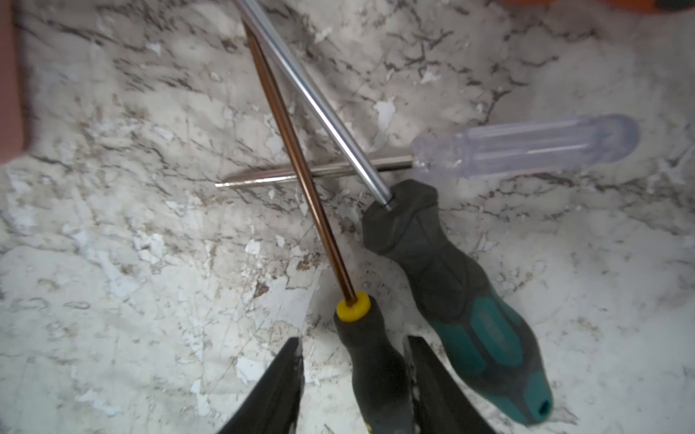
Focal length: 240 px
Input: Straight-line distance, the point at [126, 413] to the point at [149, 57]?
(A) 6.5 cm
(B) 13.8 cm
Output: (B) 13.8 cm
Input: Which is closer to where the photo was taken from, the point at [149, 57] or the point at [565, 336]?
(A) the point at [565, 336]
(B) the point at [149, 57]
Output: (B) the point at [149, 57]
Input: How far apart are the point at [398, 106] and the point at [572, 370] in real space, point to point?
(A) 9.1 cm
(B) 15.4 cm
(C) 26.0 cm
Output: (B) 15.4 cm
